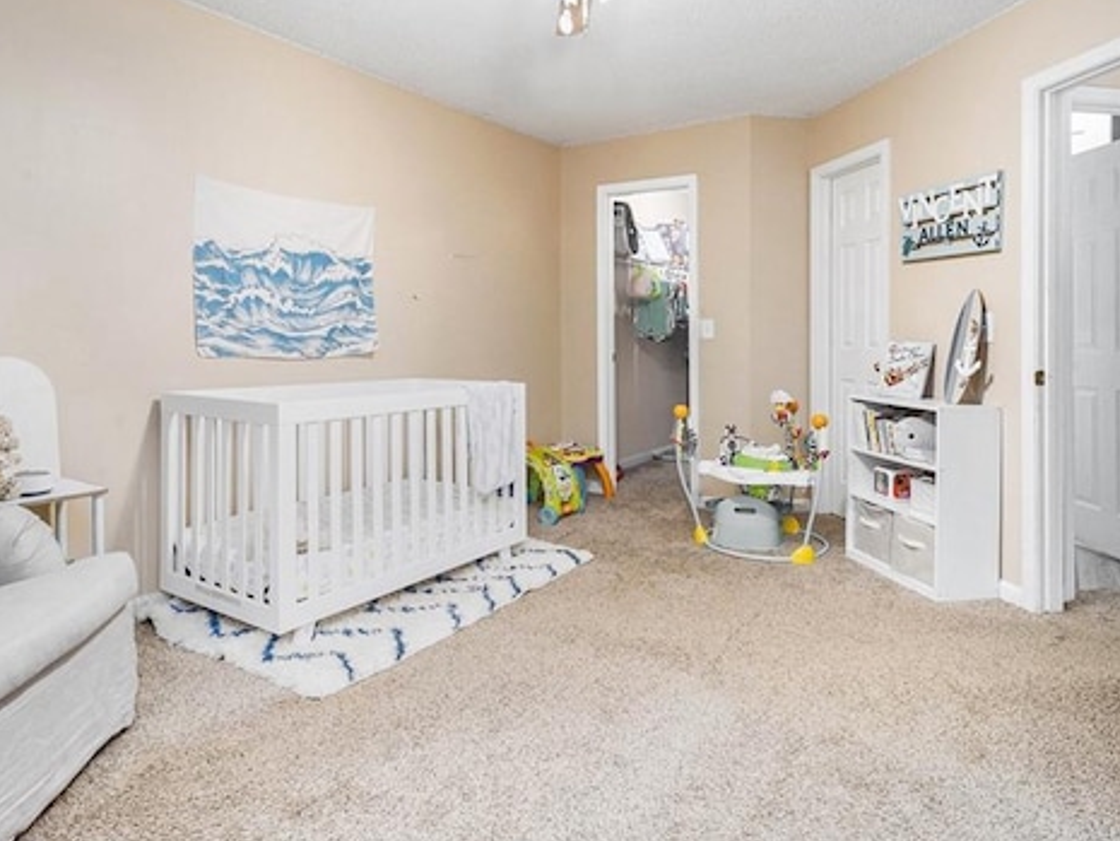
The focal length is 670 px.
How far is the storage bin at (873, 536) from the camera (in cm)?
295.6
